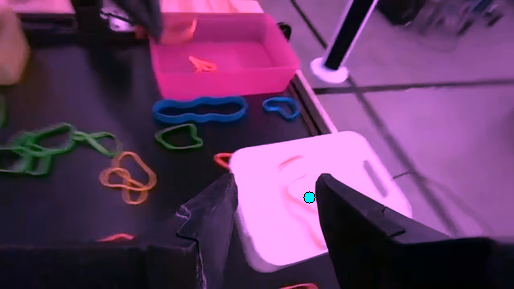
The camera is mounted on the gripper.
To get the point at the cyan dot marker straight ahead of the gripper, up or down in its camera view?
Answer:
Down.
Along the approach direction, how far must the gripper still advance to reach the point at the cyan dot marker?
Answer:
9.1 inches.
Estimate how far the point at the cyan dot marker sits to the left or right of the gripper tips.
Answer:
2.6 inches right.
